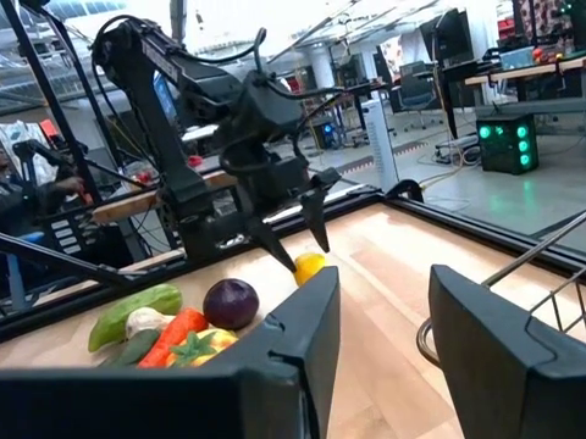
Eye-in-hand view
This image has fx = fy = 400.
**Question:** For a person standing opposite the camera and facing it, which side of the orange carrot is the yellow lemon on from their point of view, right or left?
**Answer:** left

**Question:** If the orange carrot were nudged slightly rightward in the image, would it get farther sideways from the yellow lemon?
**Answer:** no

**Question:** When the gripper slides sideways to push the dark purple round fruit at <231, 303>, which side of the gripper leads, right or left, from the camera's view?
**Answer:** left

